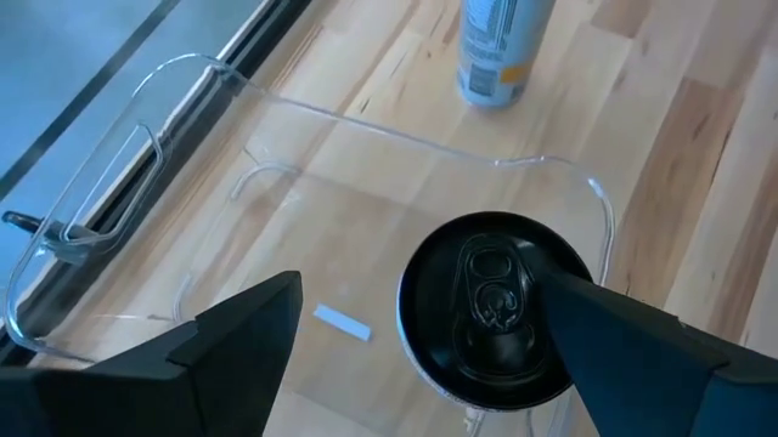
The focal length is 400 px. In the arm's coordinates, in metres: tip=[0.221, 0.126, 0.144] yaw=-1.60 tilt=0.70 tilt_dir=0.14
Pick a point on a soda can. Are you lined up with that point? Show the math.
Soda can: at (494, 308)
Spot straight below the gripper: (428, 290)
Offset right in the image ≈ 0.018 m
Offset up in the image ≈ -0.005 m
Image right, in the arm's axes = (cos(yaw), sin(yaw)) = (cos(-1.60), sin(-1.60)) = (-0.029, -1.000)
Image up, in the arm's axes = (-sin(yaw), cos(yaw)) = (1.000, -0.029)
Move = offset right × image right + offset up × image up = 0.018 × (-0.029, -1.000) + (-0.005) × (1.000, -0.029) = (-0.006, -0.018) m
Target = tip + move = (0.221, 0.126) + (-0.006, -0.018) = (0.215, 0.108) m
Distance to move = √((-0.006)² + (-0.018)²) = 0.019 m
Lined up (within 0.02 m)? 0.019 < 0.02, so yes
